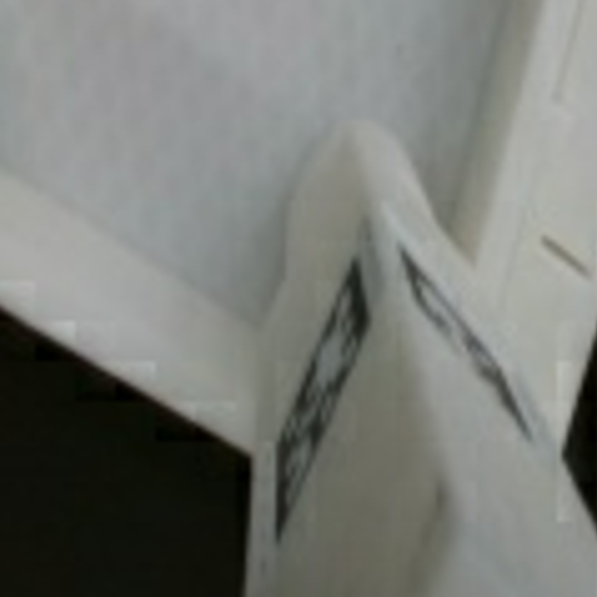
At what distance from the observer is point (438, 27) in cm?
17.8

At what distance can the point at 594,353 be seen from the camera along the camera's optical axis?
0.192 meters

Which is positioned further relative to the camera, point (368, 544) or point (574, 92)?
point (574, 92)

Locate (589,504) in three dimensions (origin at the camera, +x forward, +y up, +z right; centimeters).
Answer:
(19.9, -3.0, 7.5)

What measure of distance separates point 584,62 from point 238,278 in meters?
0.083

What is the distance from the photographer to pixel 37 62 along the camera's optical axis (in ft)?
0.588

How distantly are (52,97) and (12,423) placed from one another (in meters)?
0.045

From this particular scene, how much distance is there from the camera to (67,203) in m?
0.184

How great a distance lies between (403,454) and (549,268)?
0.337 feet

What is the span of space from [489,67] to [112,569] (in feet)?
0.371

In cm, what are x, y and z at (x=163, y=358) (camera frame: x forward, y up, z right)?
(16.4, -0.7, -2.7)

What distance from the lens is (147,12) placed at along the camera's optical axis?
0.178 meters

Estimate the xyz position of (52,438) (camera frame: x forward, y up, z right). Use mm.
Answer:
(195, -18, -57)

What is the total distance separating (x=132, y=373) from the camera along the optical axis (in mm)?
163

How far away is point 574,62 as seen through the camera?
153 millimetres

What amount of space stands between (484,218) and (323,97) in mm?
42

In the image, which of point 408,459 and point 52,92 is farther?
point 52,92

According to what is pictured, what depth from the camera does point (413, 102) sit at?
7.12 inches

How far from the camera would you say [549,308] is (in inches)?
6.35

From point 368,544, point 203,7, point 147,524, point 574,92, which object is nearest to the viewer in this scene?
point 368,544

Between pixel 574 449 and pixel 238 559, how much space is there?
3.40 inches

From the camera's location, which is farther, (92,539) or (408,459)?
(92,539)

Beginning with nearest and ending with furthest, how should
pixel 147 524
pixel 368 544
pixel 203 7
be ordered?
pixel 368 544, pixel 203 7, pixel 147 524
